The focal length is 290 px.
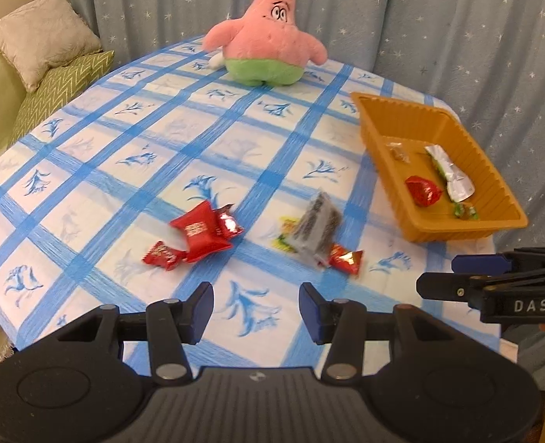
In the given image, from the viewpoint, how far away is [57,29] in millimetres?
751

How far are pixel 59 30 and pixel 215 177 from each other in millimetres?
1167

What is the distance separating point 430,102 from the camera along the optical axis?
63.3cm

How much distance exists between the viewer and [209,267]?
11.02 inches

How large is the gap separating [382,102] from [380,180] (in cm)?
14.3

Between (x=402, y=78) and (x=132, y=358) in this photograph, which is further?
(x=402, y=78)

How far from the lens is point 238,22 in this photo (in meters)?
0.44

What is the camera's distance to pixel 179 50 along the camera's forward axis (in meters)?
0.66

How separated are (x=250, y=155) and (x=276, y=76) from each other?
0.723 ft

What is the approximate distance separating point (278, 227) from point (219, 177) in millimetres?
104

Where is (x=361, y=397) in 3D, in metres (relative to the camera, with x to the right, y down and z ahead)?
(0.020, 0.038, 0.052)

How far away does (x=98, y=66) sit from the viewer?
2.714ft

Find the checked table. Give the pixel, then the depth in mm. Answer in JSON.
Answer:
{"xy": [117, 135], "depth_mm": 402}

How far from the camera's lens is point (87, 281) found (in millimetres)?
247

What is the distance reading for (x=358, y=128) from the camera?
0.48 m

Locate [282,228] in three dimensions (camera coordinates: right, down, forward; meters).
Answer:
(0.011, 0.007, 0.321)

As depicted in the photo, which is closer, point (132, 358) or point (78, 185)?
point (132, 358)

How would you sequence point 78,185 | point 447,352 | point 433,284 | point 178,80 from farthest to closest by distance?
1. point 178,80
2. point 78,185
3. point 433,284
4. point 447,352
